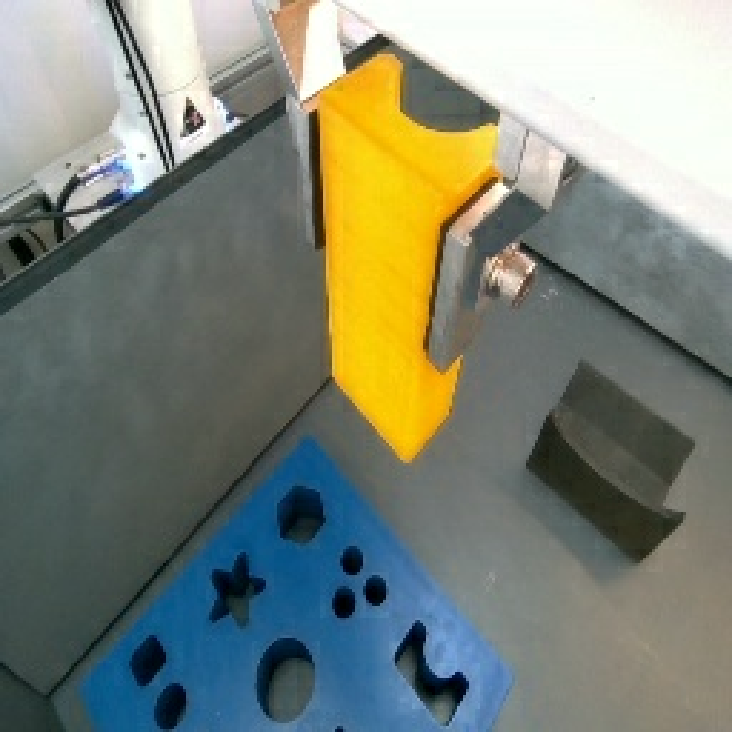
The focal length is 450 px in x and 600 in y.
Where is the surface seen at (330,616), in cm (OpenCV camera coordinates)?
(-2.1, 14.5, 35.0)

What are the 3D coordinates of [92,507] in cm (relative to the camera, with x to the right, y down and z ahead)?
(-22.9, 9.0, 38.4)

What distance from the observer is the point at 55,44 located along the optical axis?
728 millimetres

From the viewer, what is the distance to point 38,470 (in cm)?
36.2

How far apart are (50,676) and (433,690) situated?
0.315 metres

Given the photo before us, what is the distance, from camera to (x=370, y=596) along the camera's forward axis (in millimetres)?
375

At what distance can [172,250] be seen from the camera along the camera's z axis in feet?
1.381

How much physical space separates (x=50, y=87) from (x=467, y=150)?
88.8 centimetres

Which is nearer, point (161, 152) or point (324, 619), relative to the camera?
point (324, 619)

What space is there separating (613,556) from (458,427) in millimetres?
171

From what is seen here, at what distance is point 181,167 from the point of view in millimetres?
431

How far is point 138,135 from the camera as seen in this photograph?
578 millimetres

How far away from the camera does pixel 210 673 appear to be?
13.03 inches

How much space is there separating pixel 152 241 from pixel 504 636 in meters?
0.413

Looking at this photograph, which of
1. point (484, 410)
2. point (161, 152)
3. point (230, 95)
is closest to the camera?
point (484, 410)

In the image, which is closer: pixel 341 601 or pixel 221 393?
pixel 341 601

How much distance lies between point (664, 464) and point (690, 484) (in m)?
0.035

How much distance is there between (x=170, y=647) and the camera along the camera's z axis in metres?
0.340

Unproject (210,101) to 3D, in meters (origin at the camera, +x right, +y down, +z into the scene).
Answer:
(-0.196, -0.267, 0.592)

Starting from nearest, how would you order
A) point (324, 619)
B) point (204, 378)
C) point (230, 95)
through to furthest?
point (324, 619)
point (204, 378)
point (230, 95)

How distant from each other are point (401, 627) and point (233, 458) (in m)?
0.209

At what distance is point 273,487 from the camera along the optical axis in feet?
1.322
